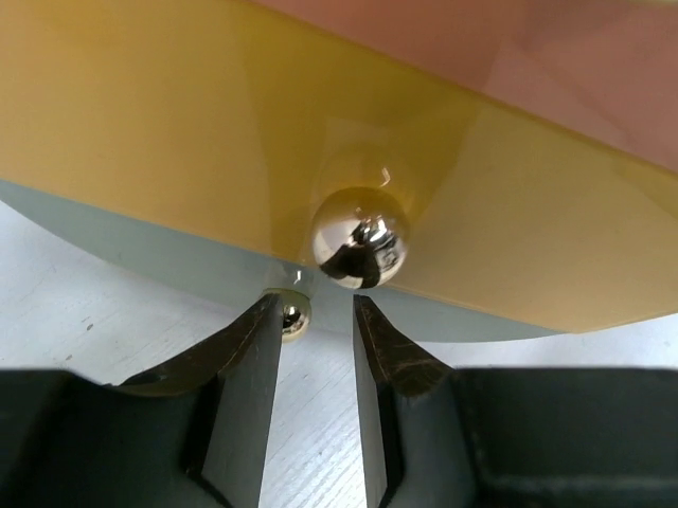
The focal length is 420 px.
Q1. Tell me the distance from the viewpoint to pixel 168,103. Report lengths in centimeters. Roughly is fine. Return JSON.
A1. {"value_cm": 9}

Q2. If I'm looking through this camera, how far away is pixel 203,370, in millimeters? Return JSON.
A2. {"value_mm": 82}

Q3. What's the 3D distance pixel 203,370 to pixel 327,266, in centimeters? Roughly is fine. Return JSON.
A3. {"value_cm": 3}

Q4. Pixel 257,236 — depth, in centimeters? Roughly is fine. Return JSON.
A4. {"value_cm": 12}

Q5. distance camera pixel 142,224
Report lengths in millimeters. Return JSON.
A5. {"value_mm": 138}

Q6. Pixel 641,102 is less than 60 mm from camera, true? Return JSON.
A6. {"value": false}

